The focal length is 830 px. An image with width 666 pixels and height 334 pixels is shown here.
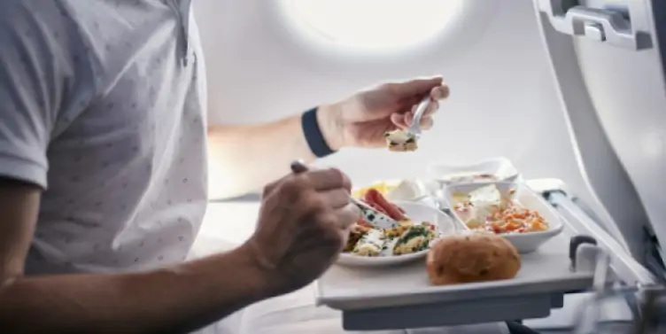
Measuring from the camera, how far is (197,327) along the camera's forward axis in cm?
89

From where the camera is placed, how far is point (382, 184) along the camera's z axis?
1.50 meters

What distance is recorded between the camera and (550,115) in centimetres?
171

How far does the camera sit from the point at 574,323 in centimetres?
104

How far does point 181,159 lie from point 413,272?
36 centimetres

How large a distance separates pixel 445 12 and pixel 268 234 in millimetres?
870

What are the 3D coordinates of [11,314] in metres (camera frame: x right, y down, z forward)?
(-0.31, 0.14, 0.81)

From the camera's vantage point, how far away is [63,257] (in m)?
0.98

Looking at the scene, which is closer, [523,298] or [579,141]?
[523,298]

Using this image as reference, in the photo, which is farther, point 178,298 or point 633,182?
point 633,182

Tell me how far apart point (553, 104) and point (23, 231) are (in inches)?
46.4

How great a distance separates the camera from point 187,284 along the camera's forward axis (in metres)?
0.87

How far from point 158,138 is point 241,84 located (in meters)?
0.68

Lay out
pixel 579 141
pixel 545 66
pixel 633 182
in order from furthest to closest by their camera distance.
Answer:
1. pixel 545 66
2. pixel 579 141
3. pixel 633 182

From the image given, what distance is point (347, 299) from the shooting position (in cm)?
91

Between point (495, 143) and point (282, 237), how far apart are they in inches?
36.7

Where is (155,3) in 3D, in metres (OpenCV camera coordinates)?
(-0.22, -0.21, 1.05)

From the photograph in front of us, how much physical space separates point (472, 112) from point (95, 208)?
37.1 inches

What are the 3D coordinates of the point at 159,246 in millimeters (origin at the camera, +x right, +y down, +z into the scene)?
(-226, 104, 1089)

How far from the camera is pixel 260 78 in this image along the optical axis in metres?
1.67

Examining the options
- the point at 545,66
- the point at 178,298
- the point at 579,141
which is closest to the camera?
the point at 178,298

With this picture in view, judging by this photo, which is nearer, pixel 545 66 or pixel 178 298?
pixel 178 298

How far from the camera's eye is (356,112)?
56.4 inches
